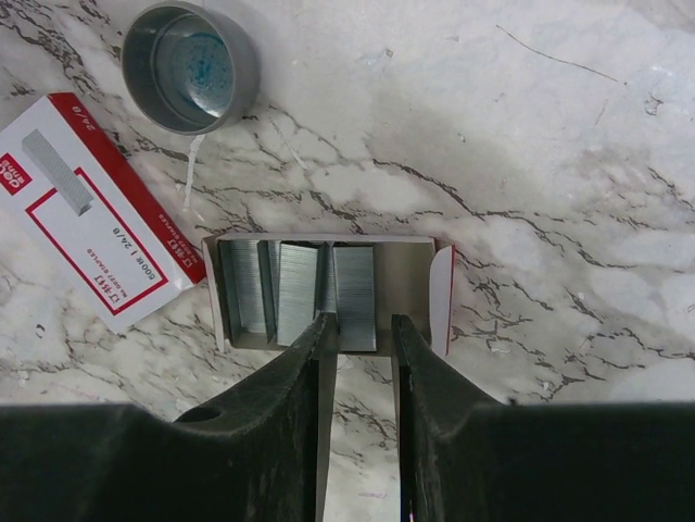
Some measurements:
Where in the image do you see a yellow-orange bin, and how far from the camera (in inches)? I can't answer that: there isn't a yellow-orange bin in the photo.
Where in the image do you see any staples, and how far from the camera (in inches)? [295, 286], 6 inches
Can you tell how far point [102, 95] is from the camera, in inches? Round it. 6 inches
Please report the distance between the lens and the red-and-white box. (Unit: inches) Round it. 6 inches
